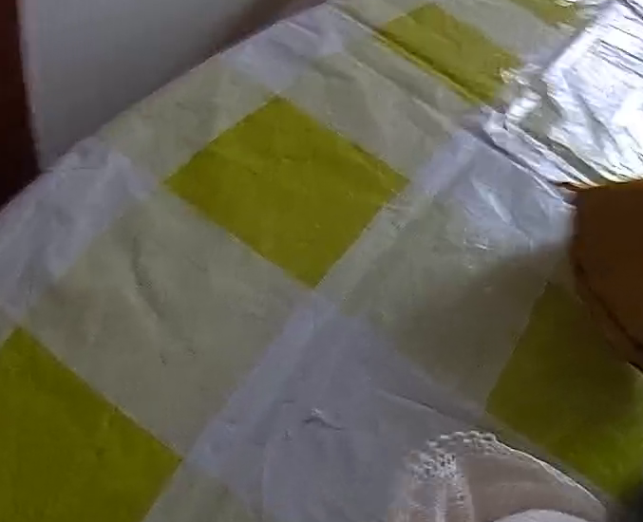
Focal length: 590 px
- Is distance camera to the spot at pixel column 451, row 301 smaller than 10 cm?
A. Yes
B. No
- B
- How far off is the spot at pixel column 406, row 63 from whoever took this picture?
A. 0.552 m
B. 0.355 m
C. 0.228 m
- C
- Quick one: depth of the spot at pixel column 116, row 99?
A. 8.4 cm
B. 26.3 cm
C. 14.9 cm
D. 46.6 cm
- D
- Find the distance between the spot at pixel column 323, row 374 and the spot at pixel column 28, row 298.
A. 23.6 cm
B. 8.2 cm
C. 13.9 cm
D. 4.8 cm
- B
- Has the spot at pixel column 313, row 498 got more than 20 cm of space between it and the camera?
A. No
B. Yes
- A
